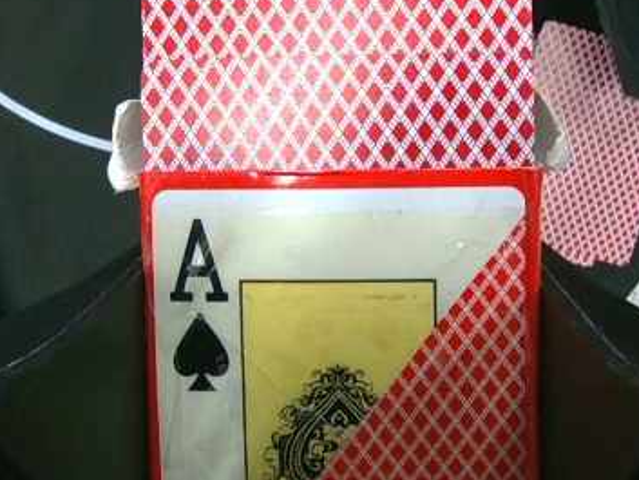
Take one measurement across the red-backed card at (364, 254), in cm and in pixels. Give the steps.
True size ≈ 6.2 cm
Edge pixels: (145, 254), (538, 254)
Apparent size = 538 − 145 = 393 px
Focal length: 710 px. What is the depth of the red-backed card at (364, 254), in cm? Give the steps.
Depth = focal length × true size / apparent size = 710 × 6.2 / 393 = 11.2 cm
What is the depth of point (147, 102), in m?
0.114
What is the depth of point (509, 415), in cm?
11.1
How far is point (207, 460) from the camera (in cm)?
11.3
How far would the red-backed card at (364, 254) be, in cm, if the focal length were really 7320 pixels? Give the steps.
Depth = focal length × true size / apparent size = 7320 × 6.2 / 393 = 115.5 cm
